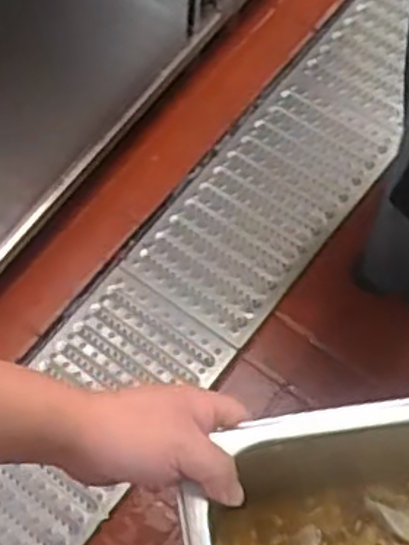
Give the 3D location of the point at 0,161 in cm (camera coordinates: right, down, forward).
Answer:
(-37.0, -20.1, 150.9)

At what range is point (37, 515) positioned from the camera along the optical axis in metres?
1.414

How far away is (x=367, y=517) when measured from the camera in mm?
629

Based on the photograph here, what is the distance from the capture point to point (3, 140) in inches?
56.91

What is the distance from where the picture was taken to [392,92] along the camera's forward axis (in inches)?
73.62

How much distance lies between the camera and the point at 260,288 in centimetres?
163.5

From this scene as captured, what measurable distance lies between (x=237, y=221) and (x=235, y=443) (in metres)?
1.204

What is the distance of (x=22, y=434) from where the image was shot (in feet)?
1.555

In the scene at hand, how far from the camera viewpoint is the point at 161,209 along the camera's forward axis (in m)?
1.710

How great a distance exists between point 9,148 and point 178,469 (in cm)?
111.2

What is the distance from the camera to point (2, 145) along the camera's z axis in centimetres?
145.8

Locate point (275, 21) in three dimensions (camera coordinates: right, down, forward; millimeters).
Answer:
(154, -558, 1912)

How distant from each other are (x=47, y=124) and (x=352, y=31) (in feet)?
2.511

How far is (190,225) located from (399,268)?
1.376 ft

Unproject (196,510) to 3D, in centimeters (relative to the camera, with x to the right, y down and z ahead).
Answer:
(-0.5, 14.2, 50.3)

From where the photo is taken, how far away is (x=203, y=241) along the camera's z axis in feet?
5.531
